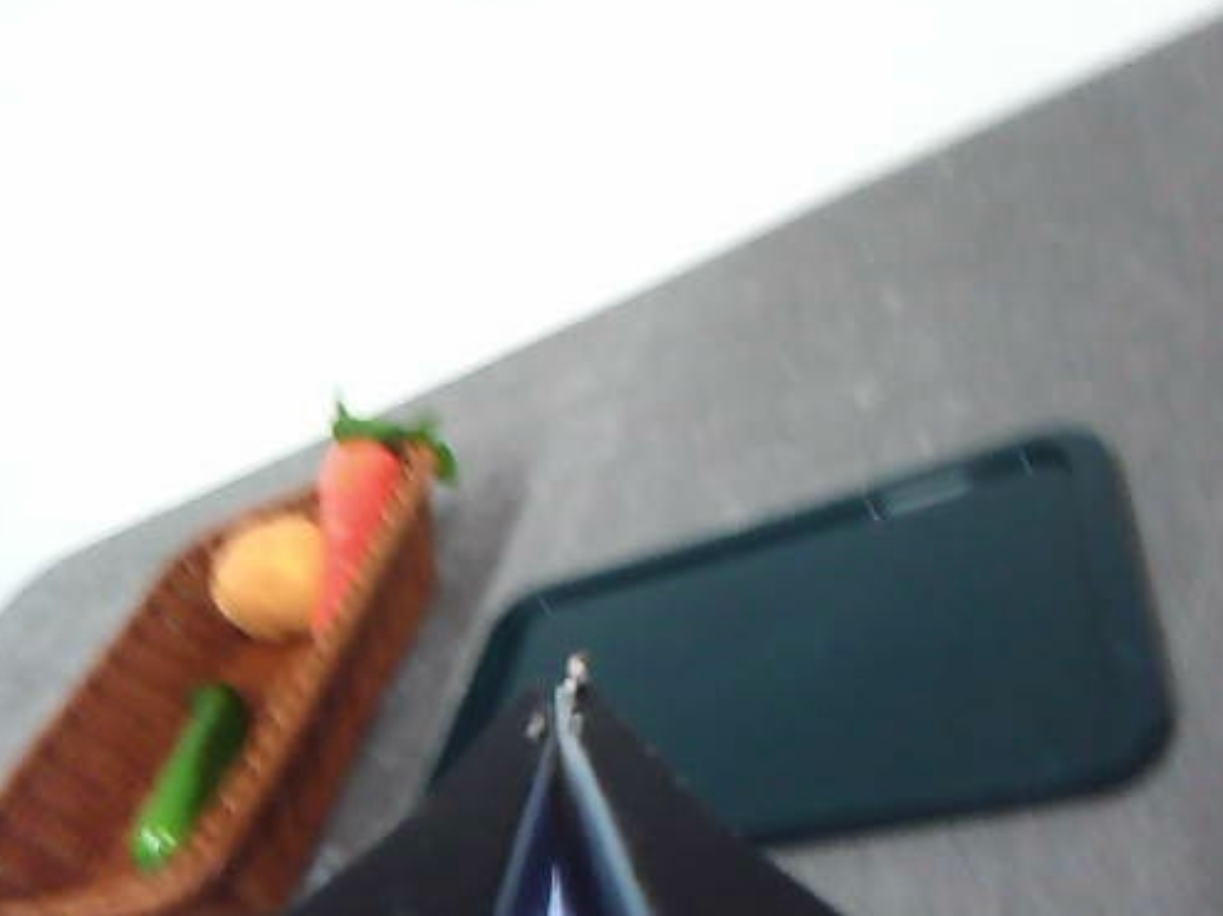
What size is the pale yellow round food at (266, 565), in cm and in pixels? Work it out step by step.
Actual size ≈ 6.2 cm
Edge pixels: (266, 521), (266, 637)
Size in the image = 637 − 521 = 116 px
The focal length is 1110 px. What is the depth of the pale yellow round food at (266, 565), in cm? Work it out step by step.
Distance from the camera = focal length × actual size ÷ size in the image = 1110 × 6.2 ÷ 116 = 59.3 cm
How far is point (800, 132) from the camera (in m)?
0.72
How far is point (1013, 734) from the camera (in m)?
0.32
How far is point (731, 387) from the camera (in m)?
0.60
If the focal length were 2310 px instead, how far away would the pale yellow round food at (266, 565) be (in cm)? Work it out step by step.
Distance from the camera = focal length × actual size ÷ size in the image = 2310 × 6.2 ÷ 116 = 123.5 cm
